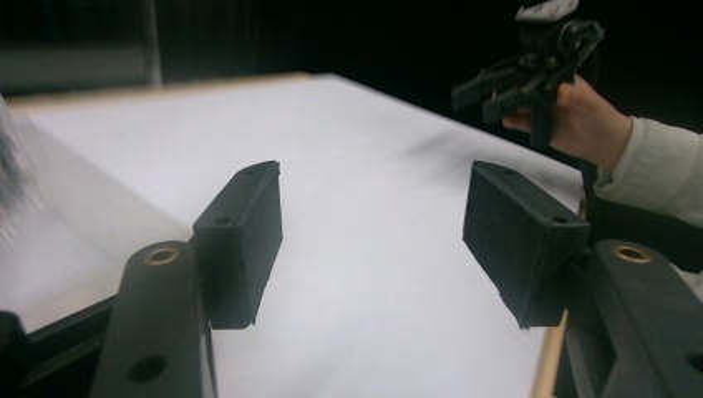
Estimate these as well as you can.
### farther from camera: the spot at (x=489, y=228) or the spot at (x=559, y=19)? Return JSON.
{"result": "spot at (x=559, y=19)"}

### Where along the depth axis is the spot at (x=546, y=309), counting from the camera? Answer in millimeters. Return JSON.
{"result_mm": 79}

### Seen from the camera, which is farther off, the spot at (x=58, y=276) or the spot at (x=281, y=90)? Return JSON.
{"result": "spot at (x=281, y=90)"}

### which of the spot at (x=634, y=70) and the spot at (x=289, y=271) does the camera see from farther away
Return JSON.
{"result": "spot at (x=634, y=70)"}

### What distance separates the spot at (x=634, y=70) from the spot at (x=546, y=309)? Answer in millimeters. Return JSON.
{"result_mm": 953}

